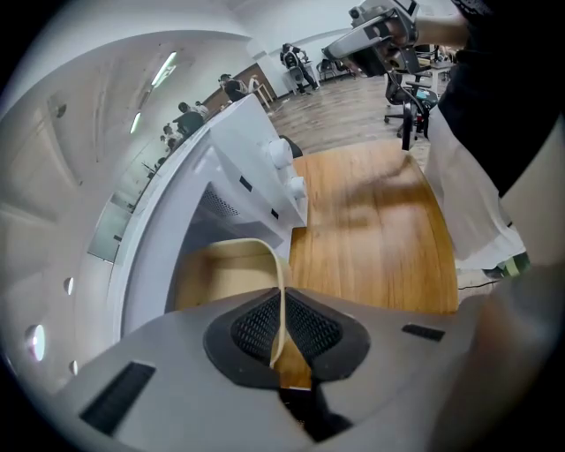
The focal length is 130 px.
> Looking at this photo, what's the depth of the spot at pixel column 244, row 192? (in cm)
16.8 centimeters.
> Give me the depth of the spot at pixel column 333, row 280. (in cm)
22.9 centimeters.
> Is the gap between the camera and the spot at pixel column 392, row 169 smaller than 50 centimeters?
Yes.
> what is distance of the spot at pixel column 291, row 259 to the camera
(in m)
0.282 meters.
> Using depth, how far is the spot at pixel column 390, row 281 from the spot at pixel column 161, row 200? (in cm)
31.6 centimeters.
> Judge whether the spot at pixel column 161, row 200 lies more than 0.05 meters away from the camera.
Yes.
